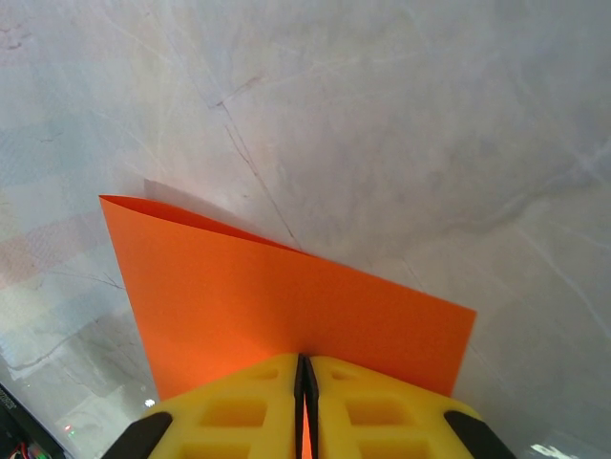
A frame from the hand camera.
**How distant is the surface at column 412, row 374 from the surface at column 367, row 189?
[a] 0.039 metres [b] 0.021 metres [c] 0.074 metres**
a

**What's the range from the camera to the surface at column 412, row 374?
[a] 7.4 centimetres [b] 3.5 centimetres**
a

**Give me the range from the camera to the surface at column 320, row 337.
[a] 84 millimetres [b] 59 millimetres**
a

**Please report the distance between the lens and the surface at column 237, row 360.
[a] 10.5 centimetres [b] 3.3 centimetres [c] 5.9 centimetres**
a

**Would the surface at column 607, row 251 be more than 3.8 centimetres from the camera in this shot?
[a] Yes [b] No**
a

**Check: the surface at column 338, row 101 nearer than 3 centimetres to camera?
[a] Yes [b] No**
b

